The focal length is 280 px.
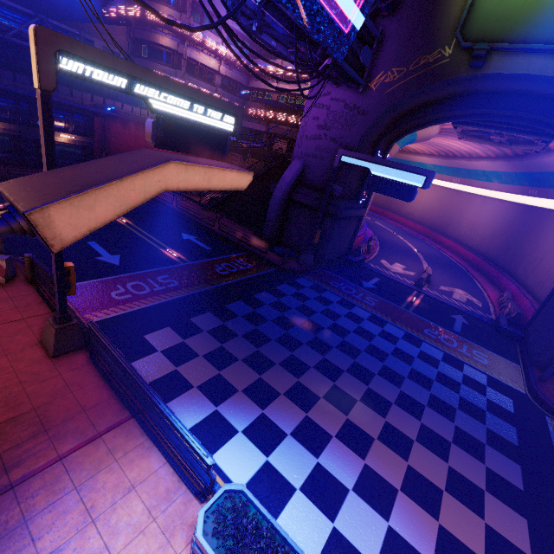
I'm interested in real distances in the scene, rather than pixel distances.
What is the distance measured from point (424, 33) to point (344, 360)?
16.8m

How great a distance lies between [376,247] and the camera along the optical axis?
94.1ft

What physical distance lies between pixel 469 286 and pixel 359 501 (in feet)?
78.7

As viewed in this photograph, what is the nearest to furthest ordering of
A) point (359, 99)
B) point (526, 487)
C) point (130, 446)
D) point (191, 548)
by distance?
point (191, 548)
point (130, 446)
point (526, 487)
point (359, 99)

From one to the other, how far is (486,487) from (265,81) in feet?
52.8

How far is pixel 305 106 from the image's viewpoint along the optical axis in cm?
1862

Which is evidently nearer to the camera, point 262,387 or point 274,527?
point 274,527

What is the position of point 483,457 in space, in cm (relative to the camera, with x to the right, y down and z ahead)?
(610, 533, 818)

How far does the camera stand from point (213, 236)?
19.6 m

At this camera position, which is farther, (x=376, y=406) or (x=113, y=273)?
(x=113, y=273)

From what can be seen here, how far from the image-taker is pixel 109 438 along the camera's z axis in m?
5.94

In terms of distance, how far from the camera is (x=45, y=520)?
4574 mm

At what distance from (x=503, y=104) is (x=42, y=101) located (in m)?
19.9

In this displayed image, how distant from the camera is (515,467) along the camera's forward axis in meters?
8.16

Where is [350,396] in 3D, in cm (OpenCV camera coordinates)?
(238, 391, 903)

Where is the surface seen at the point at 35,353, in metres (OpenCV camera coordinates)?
(-6.42, 2.03, 7.35)

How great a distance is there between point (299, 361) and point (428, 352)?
6700 mm

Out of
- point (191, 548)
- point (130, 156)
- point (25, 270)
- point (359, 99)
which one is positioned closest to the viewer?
point (130, 156)

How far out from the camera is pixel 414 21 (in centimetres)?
1428

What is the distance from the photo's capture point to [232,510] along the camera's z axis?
4.71 meters

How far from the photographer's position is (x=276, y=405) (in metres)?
8.01

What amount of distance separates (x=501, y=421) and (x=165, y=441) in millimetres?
11079

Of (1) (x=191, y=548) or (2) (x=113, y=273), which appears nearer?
(1) (x=191, y=548)
